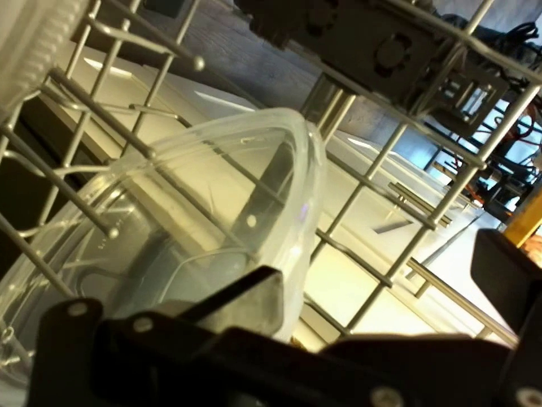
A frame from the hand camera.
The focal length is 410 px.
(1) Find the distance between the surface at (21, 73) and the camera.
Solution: 12.2 centimeters
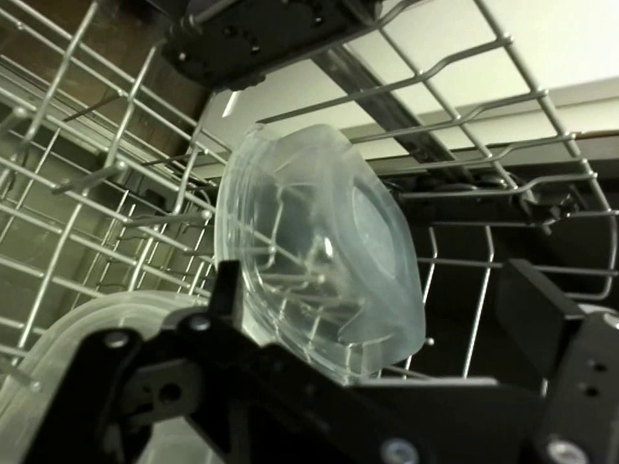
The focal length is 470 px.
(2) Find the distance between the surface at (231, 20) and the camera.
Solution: 26.3 centimeters
